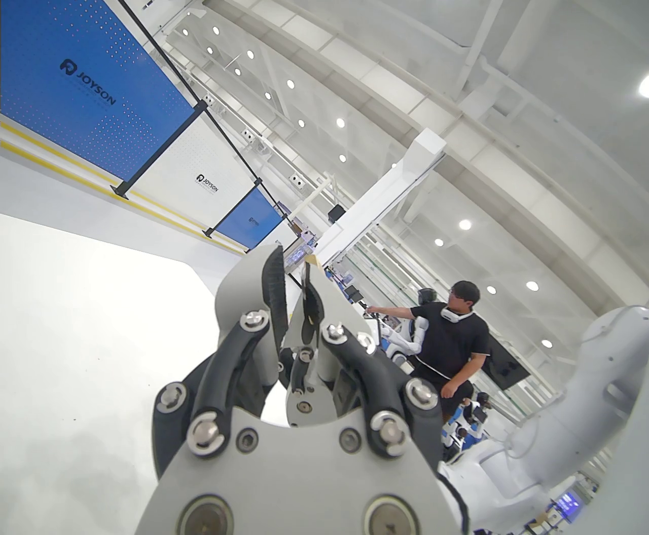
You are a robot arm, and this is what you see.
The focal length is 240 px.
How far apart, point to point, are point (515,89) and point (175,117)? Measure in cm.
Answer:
Best guess: 630.7 centimetres.
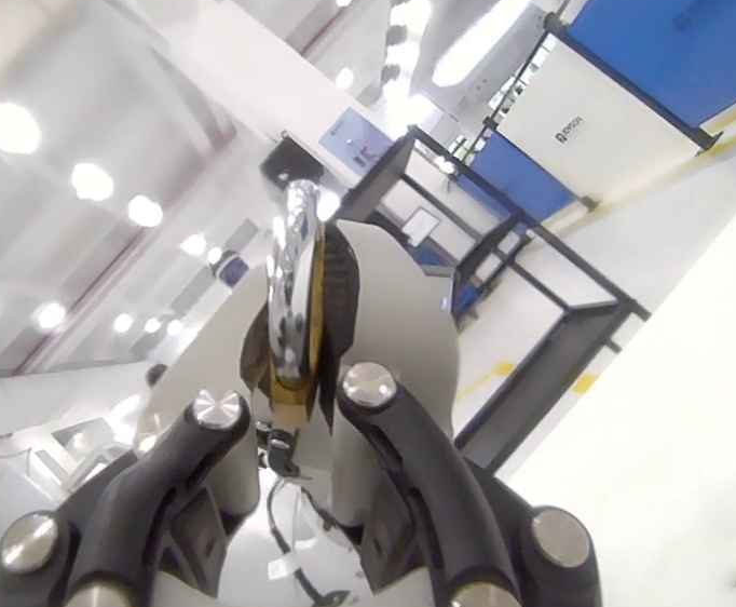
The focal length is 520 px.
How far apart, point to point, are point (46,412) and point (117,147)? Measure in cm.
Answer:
Best guess: 272.6 centimetres.
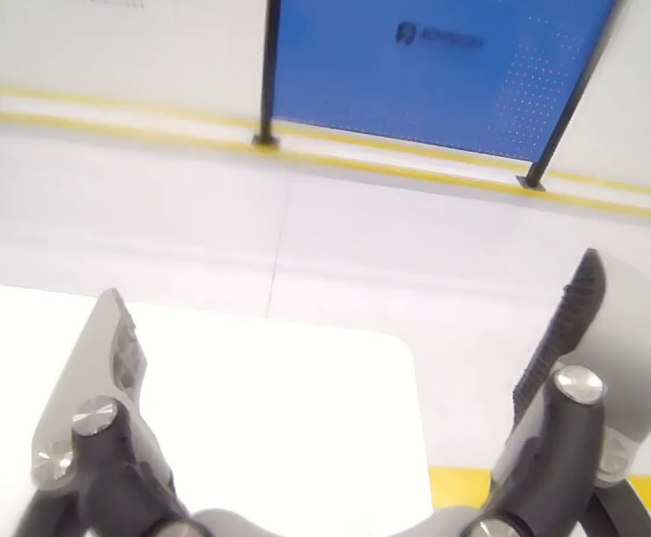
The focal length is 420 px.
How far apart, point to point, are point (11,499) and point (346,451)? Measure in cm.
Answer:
Best guess: 27.2 centimetres.
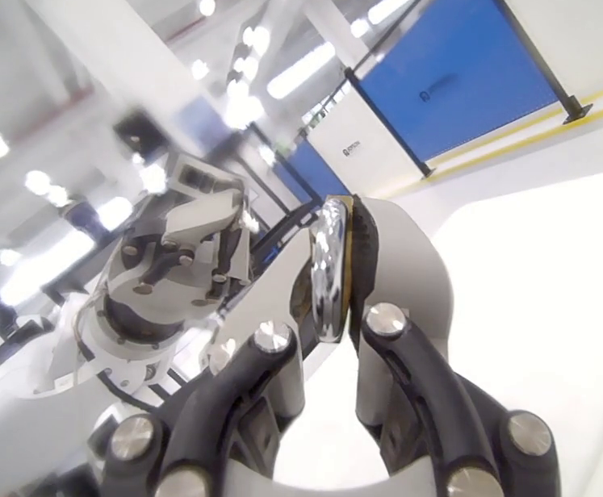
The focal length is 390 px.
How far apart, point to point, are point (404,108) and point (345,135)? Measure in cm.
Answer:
Best guess: 70.6 centimetres.
